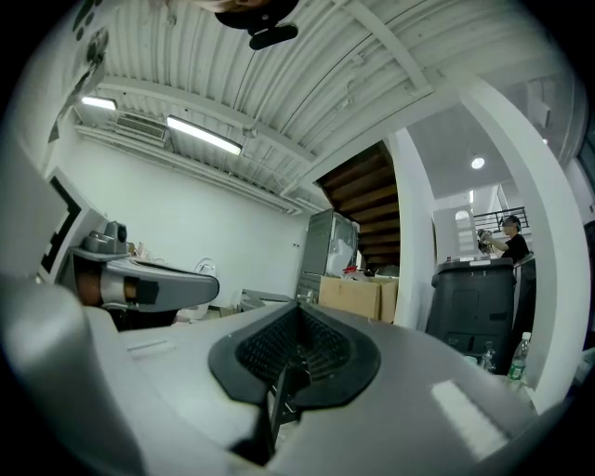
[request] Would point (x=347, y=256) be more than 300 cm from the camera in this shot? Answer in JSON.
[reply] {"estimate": false}
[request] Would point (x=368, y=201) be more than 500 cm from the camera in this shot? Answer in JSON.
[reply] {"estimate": false}
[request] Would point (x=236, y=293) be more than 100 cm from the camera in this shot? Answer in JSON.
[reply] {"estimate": true}
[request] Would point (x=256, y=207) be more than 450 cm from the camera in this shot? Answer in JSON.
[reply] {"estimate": false}
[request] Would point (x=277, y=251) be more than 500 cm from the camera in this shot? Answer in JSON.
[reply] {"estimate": false}
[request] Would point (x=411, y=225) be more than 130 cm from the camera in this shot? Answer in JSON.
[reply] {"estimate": false}
